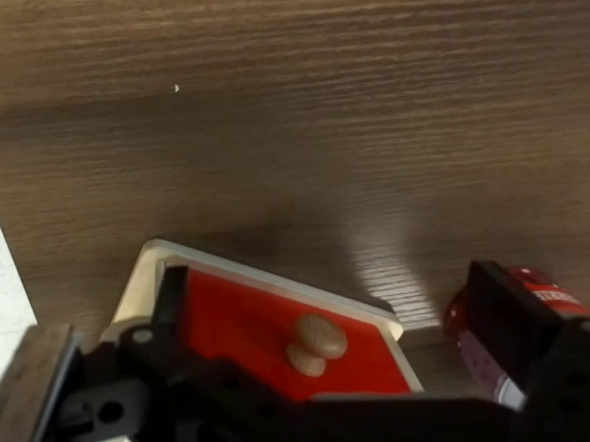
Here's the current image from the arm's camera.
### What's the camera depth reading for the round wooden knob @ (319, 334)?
I'd estimate 209 mm.

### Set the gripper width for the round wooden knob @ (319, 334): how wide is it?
Just about 16 mm.

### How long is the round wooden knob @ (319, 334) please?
It's 22 mm long.

